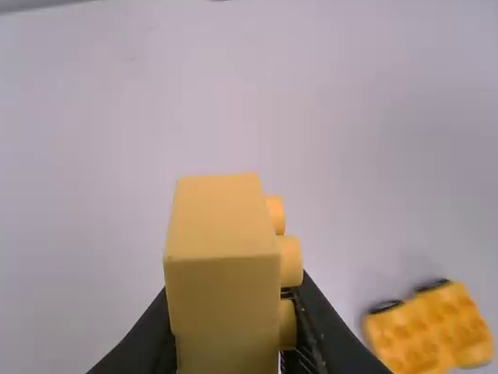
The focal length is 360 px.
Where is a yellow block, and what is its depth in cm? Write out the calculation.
Pixel: (222, 257)
Endpoints: (165, 273), (279, 273)
Size in pixels = 279 - 165 = 114 px
Physical size ≈ 1.9 cm
Distance from the camera = focal length · physical size / size in pixels = 360 · 1.9 / 114 = 6.0 cm
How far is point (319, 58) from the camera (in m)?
0.397
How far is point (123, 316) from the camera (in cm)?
26.3
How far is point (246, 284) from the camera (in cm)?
6.2
